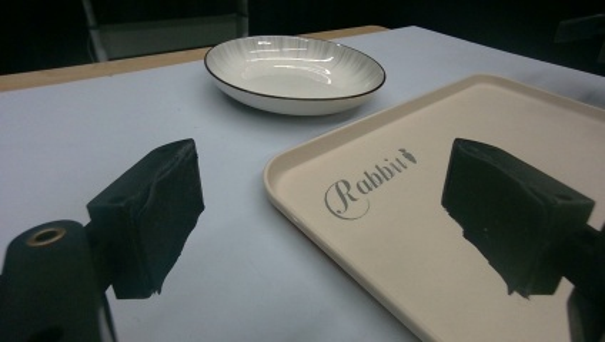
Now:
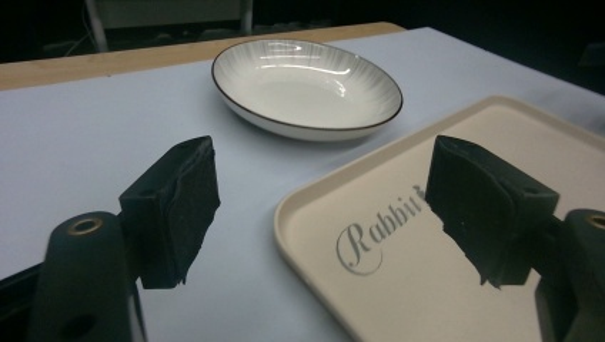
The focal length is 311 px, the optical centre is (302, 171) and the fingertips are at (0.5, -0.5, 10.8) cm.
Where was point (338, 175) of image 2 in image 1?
[325, 140]
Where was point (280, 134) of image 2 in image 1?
[271, 111]
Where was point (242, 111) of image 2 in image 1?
[234, 91]
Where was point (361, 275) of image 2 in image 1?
[349, 220]
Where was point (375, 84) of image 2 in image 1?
[361, 68]
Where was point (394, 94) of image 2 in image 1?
[378, 73]
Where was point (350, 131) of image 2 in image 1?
[335, 101]
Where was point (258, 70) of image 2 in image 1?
[249, 62]
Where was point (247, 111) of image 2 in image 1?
[238, 90]
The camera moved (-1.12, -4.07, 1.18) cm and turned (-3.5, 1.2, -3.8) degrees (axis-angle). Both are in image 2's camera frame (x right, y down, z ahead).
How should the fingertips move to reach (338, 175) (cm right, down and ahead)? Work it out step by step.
Match in image 1: (325, 140)
Lens distortion: small
Corrected for the turn = (325, 140) rotated by (3.5, -1.2, 3.8) degrees = (321, 122)
Shift in y = 122 - 175 = -53 px
Pixels from centre = 122 - 171 = -49 px
Depth = (focal length · move down - pixels from centre · move ahead) / shift = (311 · (-4.07) - (-49) · 1.18) / (-53) = (-1265.77 - (-57.82)) / (-53) = -1207.95 / (-53) = 22.8 cm
Right of the camera = (x - centre x) · depth / focal length = (338 - 302) · 22.8 / 311 = 2.6 cm
Down from the camera = (y - centre y) · depth / focal length = (175 - 171) · 22.8 / 311 = 0.3 cm
Offset = (right, down, depth) - fingertips = (2.6, 0.3, 22.8) - (0.5, -0.5, 10.8) = (2.1, 0.8, 12.0) cm
Would the fingertips close on that exact spot? no
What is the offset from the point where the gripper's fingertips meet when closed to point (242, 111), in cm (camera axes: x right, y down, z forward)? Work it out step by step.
Match in image 1: (234, 91)
Lens distortion: small
Corrected for the turn = (234, 91) rotated by (3.5, -1.2, 3.8) degrees = (232, 65)
Shift in y = 65 - 111 = -46 px
Pixels from centre = 65 - 171 = -106 px
Depth = (focal length · move down - pixels from centre · move ahead) / shift = (311 · (-4.07) - (-106) · 1.18) / (-46) = (-1265.77 - (-125.08)) / (-46) = -1140.69 / (-46) = 24.8 cm
Right of the camera = (x - centre x) · depth / focal length = (242 - 302) · 24.8 / 311 = -4.8 cm
Down from the camera = (y - centre y) · depth / focal length = (111 - 171) · 24.8 / 311 = -4.8 cm
Offset = (right, down, depth) - fingertips = (-4.8, -4.8, 24.8) - (0.5, -0.5, 10.8) = (-5.3, -4.3, 14.0) cm
Would the fingertips close on that exact spot? no
